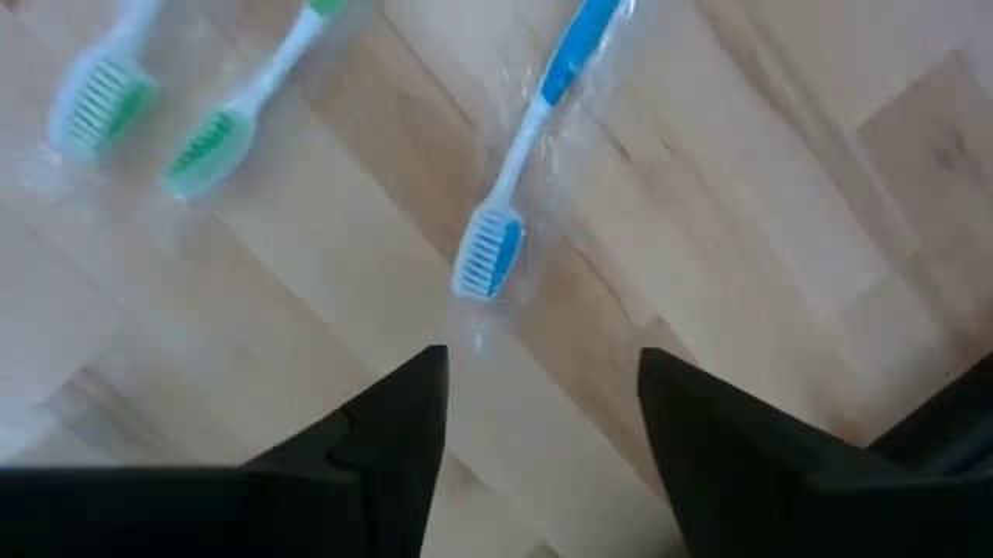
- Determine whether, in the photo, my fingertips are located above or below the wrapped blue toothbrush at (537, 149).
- Below
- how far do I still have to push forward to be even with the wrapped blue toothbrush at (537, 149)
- 6.7 cm
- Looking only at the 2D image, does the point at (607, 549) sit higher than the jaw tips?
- No
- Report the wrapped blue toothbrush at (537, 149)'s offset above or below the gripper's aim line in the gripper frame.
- Up by 3.9 cm
